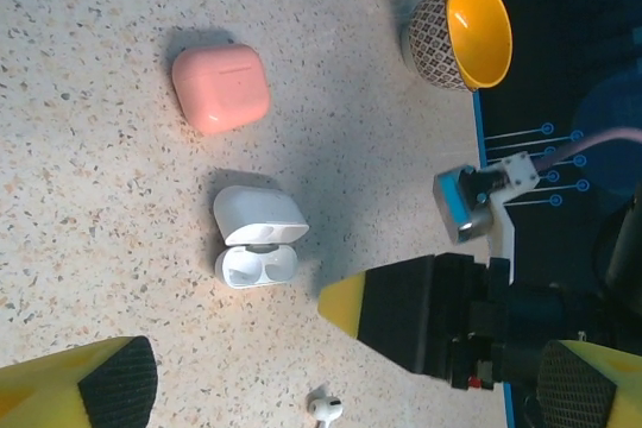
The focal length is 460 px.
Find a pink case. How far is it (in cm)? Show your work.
Pixel: (221, 87)
Edge pixels: (211, 47), (231, 130)
Size in pixels = √((231 − 211)² + (130 − 47)²) = 85 px
Real size ≈ 4.4 cm
Distance = focal length × real size / size in pixels = 460 × 4.4 / 85 = 23.8 cm
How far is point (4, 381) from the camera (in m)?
0.07
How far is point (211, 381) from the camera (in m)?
0.24
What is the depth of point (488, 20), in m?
0.50
